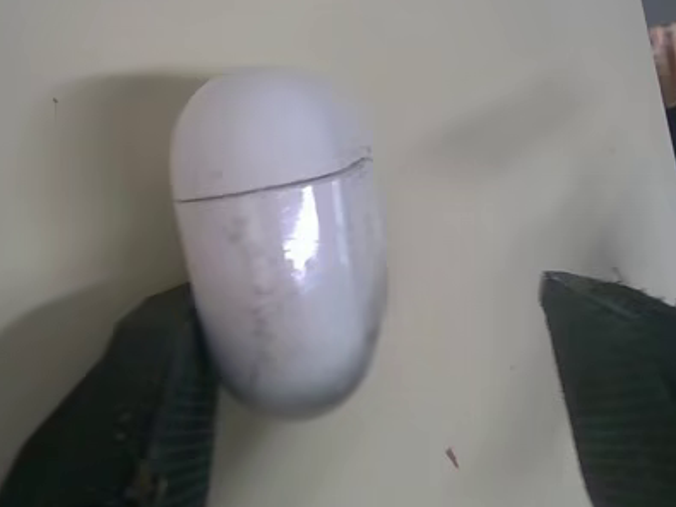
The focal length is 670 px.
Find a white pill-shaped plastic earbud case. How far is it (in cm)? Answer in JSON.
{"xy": [272, 163], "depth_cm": 7.7}
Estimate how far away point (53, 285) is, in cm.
8.0
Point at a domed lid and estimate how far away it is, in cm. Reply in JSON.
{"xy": [257, 129], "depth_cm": 7.8}
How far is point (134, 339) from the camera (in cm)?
7.8
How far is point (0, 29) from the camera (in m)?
0.081
